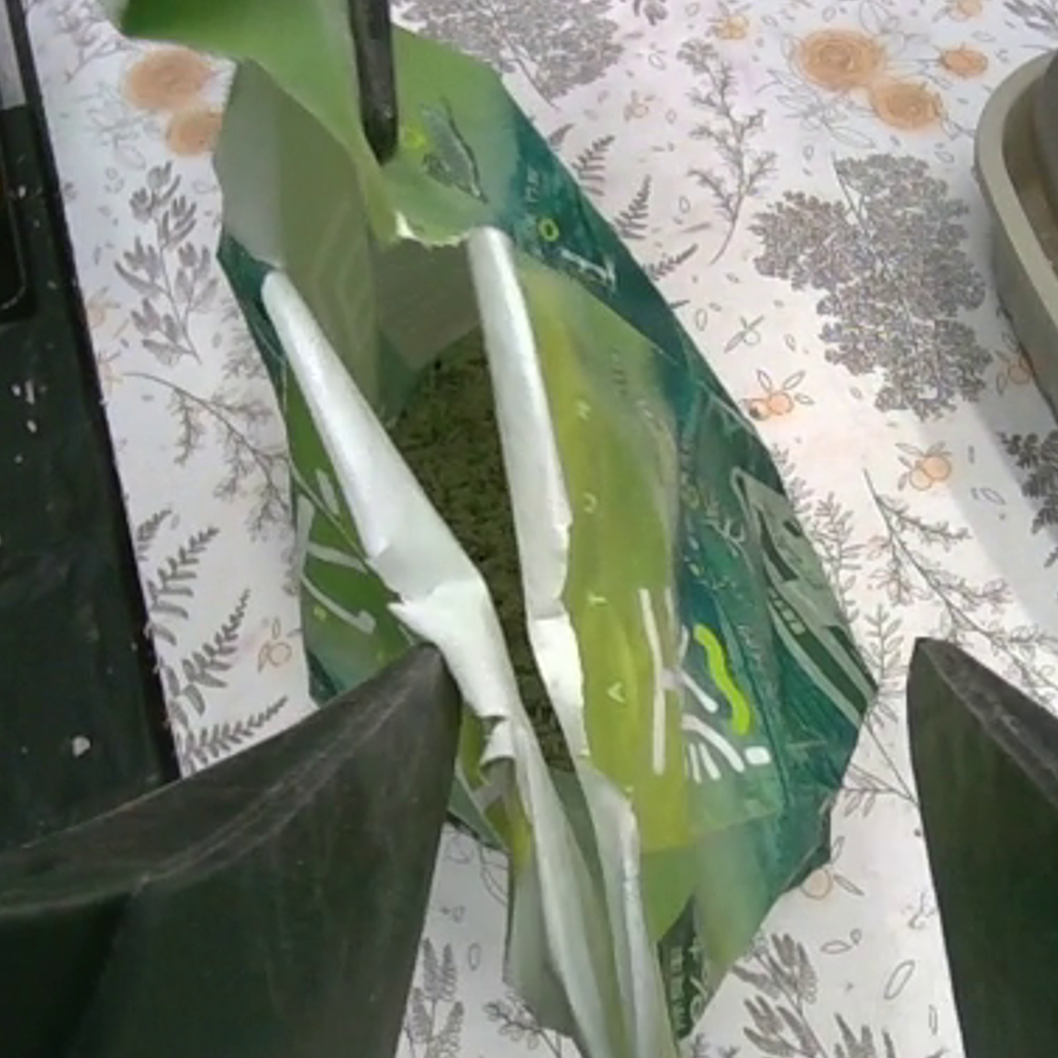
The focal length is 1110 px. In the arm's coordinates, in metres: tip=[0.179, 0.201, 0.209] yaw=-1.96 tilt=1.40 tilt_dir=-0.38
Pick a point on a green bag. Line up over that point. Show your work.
Green bag: at (702, 672)
Spot straight below the gripper: (691, 759)
Gap right in the picture: about 0.001 m
Gap up in the picture: about 0.020 m
Picture right, in the arm's axes = (cos(yaw), sin(yaw)) = (cos(-1.96), sin(-1.96)) = (-0.379, -0.925)
Picture up, in the arm's axes = (-sin(yaw), cos(yaw)) = (0.925, -0.379)
Move = gap right * picture right + gap up * picture up = 0.001 * (-0.379, -0.925) + 0.020 * (0.925, -0.379) = (0.018, -0.009) m
Goal = tip + move = (0.179, 0.201) + (0.018, -0.009) = (0.197, 0.192) m
Distance to move = sqrt(0.018^2 + (-0.009)^2) = 0.02012 m
Lined up before the move (within 0.02 m)? 0.02012 >= 0.02, so no
